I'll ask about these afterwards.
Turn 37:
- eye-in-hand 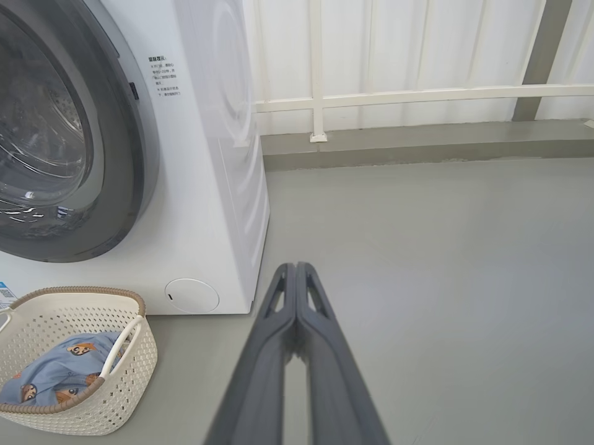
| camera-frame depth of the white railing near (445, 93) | 113 centimeters |
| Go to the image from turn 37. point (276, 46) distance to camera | 110 centimeters |
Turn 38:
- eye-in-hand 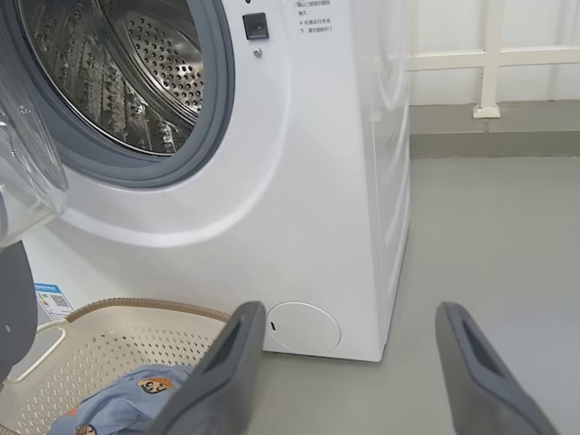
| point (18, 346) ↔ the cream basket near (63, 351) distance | 33 centimeters |
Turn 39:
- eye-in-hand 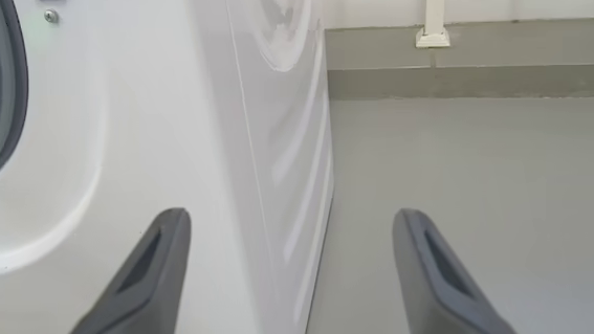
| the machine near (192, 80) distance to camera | 29 centimeters |
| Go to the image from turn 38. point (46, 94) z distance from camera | 57 centimeters |
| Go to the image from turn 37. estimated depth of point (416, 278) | 69 centimeters |
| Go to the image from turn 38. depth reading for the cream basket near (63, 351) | 61 centimeters |
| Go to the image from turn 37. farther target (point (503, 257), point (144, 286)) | Point (503, 257) |
